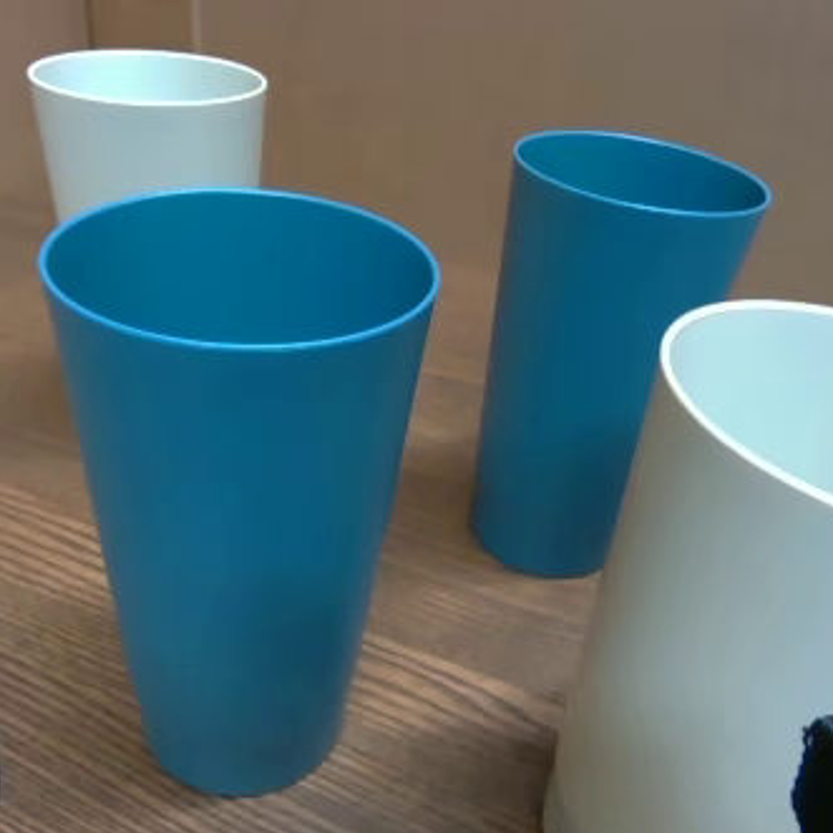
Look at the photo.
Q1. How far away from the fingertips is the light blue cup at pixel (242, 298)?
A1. Roughly 16.8 cm.

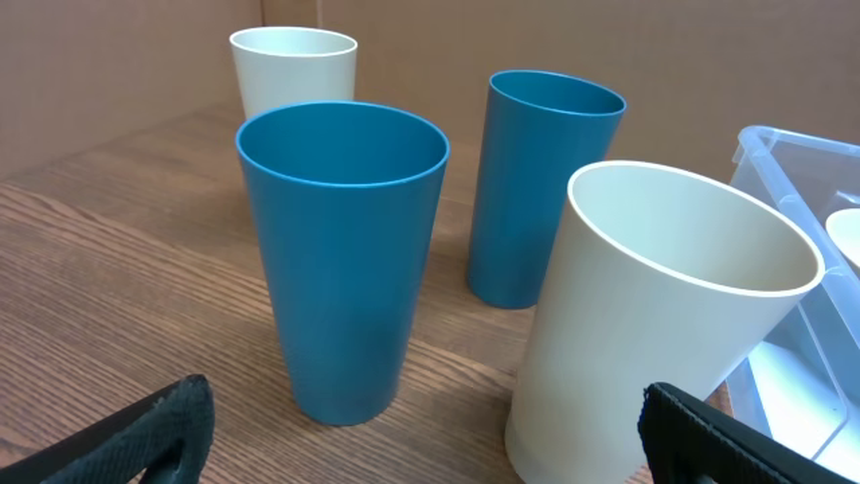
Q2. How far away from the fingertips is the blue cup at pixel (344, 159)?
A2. Roughly 16.8 cm.

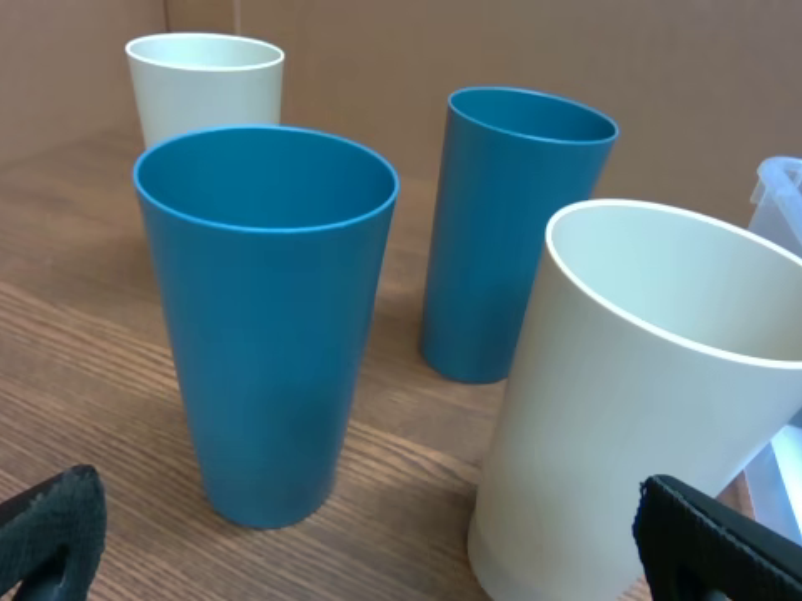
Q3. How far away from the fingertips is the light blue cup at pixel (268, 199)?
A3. Roughly 16.9 cm.

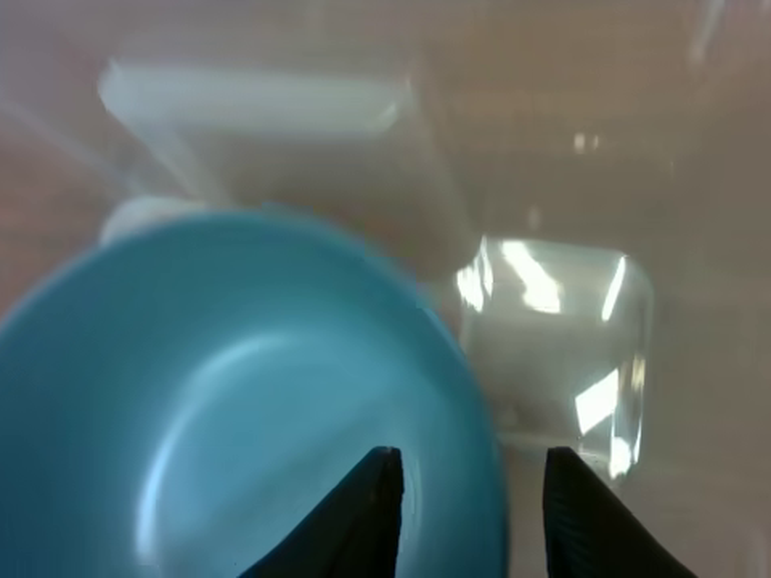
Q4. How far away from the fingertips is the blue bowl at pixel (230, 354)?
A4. Roughly 10.7 cm.

